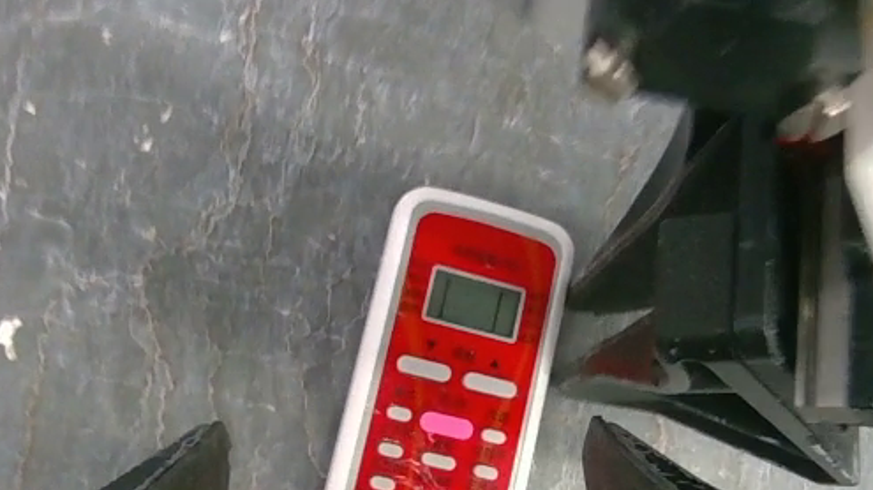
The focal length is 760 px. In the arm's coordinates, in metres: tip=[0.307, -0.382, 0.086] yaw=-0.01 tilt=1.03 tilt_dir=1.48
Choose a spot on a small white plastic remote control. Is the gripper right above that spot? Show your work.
Small white plastic remote control: pixel (429, 473)
Spot straight below the gripper: (377, 450)
Error right in the image ~ 0.015 m
Error up in the image ~ -0.007 m
Image right, in the arm's axes = (cos(yaw), sin(yaw)) = (cos(-0.01), sin(-0.01)) = (1.000, -0.010)
Image up, in the arm's axes = (-sin(yaw), cos(yaw)) = (0.010, 1.000)
Move = error right * image right + error up * image up = 0.015 * (1.000, -0.010) + (-0.007) * (0.010, 1.000) = (0.015, -0.007) m
New position = tip + move = (0.307, -0.382) + (0.015, -0.007) = (0.322, -0.389) m
Length of the move = sqrt(0.015**2 + (-0.007)**2) = 0.017 m
Lined up (within 0.02 m)? 0.017 < 0.02, so yes
